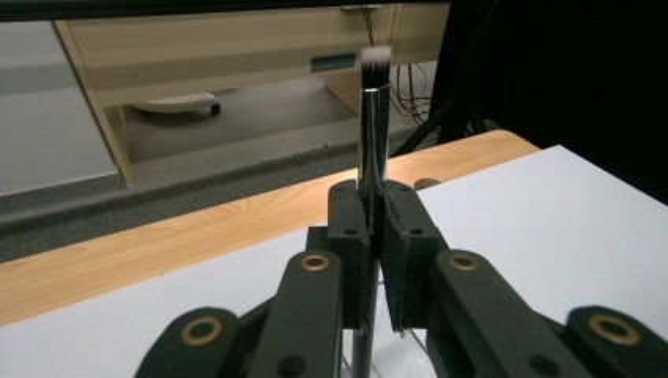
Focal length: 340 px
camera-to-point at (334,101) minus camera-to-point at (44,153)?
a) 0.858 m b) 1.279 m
a
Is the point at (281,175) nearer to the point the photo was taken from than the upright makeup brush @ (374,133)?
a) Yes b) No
b
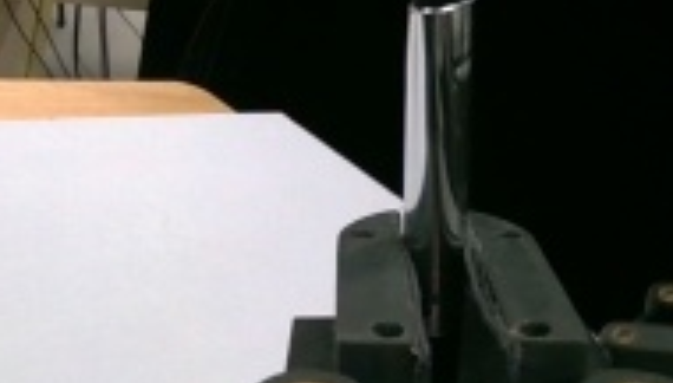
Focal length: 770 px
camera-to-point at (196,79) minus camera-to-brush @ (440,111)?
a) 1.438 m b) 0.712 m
a
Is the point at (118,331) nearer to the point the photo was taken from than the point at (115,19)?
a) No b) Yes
b
